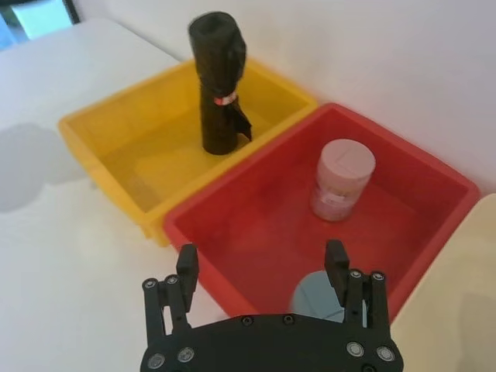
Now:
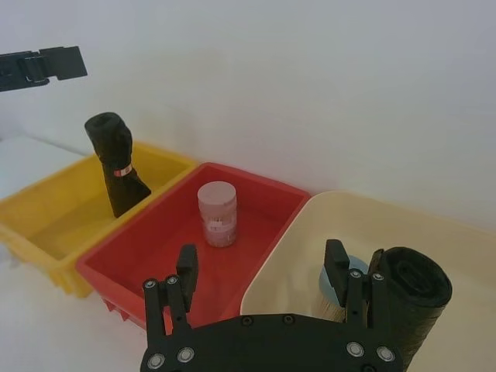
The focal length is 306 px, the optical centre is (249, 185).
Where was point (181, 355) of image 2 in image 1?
on the gripper
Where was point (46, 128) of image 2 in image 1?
[134, 13]
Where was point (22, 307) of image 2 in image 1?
[101, 240]
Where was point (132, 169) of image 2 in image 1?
[236, 96]
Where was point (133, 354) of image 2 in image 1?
hidden
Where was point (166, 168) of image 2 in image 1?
[273, 98]
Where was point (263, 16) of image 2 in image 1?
out of view
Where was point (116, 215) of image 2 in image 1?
[206, 149]
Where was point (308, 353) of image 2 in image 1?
on the gripper
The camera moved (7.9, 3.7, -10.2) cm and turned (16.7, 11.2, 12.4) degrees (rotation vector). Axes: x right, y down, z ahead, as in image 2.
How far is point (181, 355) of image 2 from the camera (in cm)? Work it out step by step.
Match in image 1: it moves with the camera, so can't triangulate
Depth by eye ~ 10.0 cm
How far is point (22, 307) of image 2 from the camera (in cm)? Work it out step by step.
Match in image 1: (101, 240)
Lens distortion: small
Corrected for the turn = (101, 240) rotated by (-16.7, -11.2, -12.4) degrees = (23, 403)
Disparity in y = 403 - 307 = 96 px
Pixels from centre = 403 - 185 = 218 px
Depth = (focal length * move down - pixels from centre * move ahead) / disparity = (306 * 3.7 - 218 * (-10.2)) / 96 = (1132.2 - (-2223.6)) / 96 = 3355.8 / 96 = 35.0 cm
